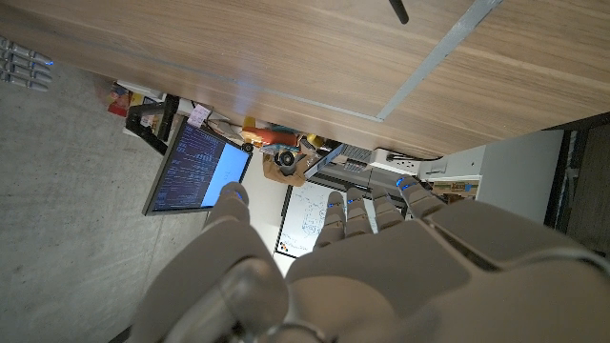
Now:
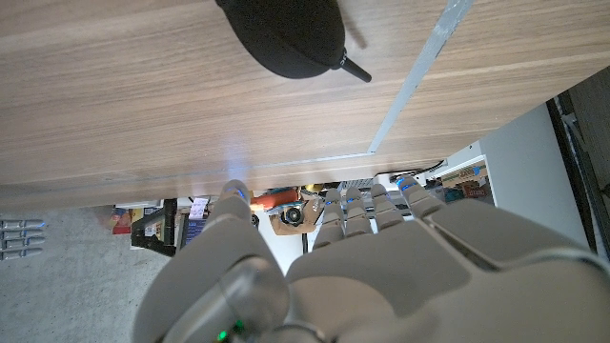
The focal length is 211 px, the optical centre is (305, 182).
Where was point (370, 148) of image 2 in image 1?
[380, 113]
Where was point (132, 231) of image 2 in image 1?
[129, 115]
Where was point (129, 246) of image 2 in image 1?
[122, 129]
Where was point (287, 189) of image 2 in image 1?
[289, 131]
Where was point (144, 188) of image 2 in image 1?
[149, 70]
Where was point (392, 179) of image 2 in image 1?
[388, 157]
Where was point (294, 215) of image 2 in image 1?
[287, 159]
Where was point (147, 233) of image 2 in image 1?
[142, 123]
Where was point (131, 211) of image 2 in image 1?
[130, 95]
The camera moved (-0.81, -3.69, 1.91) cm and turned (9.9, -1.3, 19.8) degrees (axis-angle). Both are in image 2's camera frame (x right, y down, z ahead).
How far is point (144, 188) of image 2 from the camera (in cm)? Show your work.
Same point in image 1: (149, 70)
Lens distortion: small, but non-square pixels can throw off triangulation
Depth ≈ 60.3 cm
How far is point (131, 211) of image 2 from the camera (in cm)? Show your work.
Same point in image 1: (130, 95)
Lens distortion: small, but non-square pixels can throw off triangulation
Depth ≈ 104.7 cm
